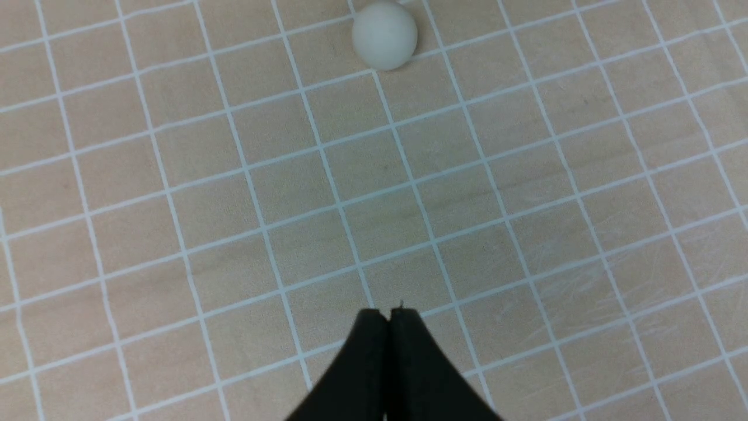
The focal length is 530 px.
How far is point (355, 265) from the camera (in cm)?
31.4
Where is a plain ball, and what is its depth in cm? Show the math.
Location: (385, 30)
Edges: (352, 35), (417, 35)
Size in the image = 417 - 352 = 65 px
Actual size: about 3.9 cm
Distance from the camera = focal length * actual size / size in the image = 530 * 3.9 / 65 = 31.8 cm
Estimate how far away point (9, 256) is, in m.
0.30
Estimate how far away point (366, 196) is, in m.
0.32
